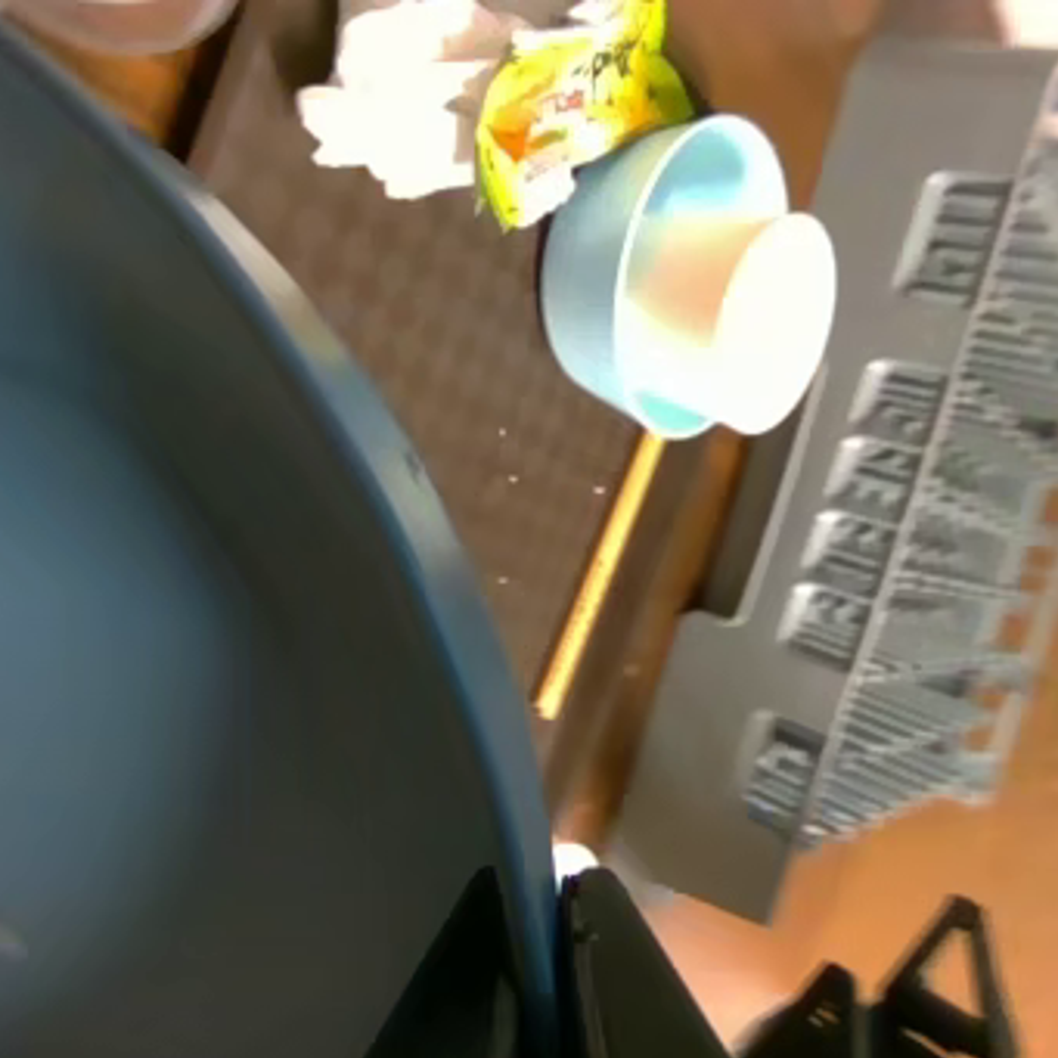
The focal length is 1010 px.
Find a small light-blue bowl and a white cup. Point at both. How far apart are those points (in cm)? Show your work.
Small light-blue bowl: pixel (699, 169), depth ≈ 37.5 cm
White cup: pixel (727, 274), depth ≈ 32.1 cm
Offset across the image ≈ 5.5 cm
Depth offset = 37.5 − 32.1 = 5.4 cm
Total distance = √(offset across the image² + depth offset²) = √(5.5² + 5.4²) = 7.7 cm
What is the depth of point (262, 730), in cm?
12.1
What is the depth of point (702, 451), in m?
0.521
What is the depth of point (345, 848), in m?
0.117
